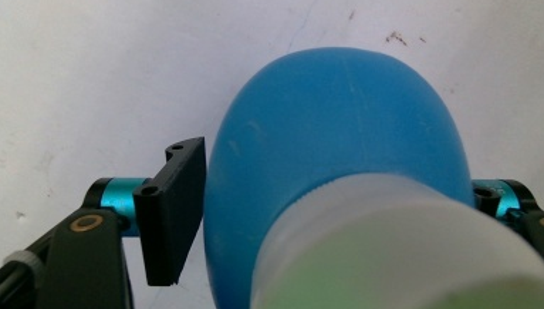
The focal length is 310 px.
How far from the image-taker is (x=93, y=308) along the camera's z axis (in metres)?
0.057

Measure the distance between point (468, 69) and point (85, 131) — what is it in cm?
27.3

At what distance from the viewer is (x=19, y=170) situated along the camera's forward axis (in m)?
0.215

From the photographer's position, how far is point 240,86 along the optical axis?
0.697 ft

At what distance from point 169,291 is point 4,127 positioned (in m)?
0.164

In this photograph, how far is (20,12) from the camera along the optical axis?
199mm

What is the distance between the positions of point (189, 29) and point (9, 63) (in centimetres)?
12.3

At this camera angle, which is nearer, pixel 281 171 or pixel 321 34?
pixel 281 171

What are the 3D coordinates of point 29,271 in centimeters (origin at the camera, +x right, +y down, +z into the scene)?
(-5.8, 2.8, 7.3)

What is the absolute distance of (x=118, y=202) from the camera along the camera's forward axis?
0.096 metres

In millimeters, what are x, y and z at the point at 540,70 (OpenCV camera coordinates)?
(193, -60, 219)

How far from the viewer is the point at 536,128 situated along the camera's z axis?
22.6 cm

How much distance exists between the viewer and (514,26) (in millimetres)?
214

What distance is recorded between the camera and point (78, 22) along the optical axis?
20.1 centimetres

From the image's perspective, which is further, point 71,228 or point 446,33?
point 446,33

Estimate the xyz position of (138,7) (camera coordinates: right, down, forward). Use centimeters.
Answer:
(-8.9, -9.7, 20.2)

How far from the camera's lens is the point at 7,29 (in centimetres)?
20.0

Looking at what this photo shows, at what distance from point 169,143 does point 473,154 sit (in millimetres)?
222
